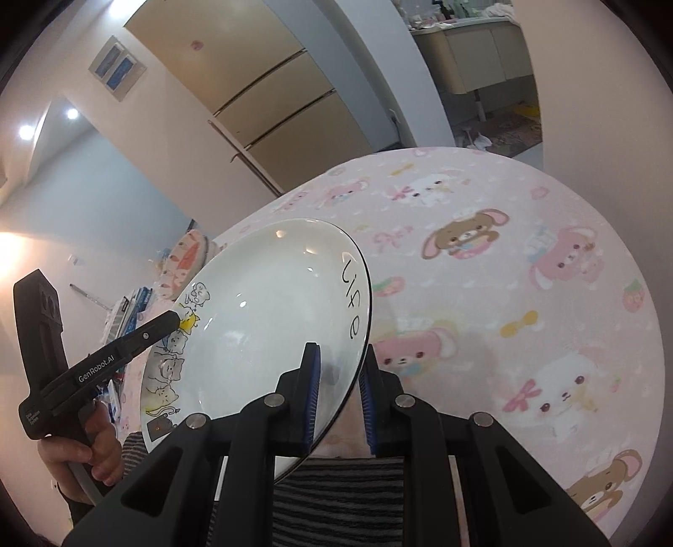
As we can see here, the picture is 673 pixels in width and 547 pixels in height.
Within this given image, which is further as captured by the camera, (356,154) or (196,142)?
(196,142)

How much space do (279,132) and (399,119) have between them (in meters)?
0.686

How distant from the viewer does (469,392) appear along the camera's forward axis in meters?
0.159

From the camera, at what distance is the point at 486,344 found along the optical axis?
0.170m

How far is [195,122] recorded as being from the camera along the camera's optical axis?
127.1 cm

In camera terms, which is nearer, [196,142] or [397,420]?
[397,420]

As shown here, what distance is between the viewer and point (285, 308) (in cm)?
17.6

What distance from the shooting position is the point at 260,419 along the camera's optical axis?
0.218ft

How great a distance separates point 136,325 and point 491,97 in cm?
243.2

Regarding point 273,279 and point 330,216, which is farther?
point 330,216

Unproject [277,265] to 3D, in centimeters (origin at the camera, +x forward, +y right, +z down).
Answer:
(19.6, -4.5, -1.4)

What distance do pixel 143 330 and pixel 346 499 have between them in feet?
0.660

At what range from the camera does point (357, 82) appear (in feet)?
4.206

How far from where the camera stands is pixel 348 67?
3.930 feet

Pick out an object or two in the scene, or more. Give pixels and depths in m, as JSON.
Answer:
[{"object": "plate", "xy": [261, 328], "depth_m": 0.180}]

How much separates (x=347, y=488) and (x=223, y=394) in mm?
116

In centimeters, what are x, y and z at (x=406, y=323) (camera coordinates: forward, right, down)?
(21.7, 6.1, 3.5)

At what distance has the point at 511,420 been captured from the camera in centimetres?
13.0
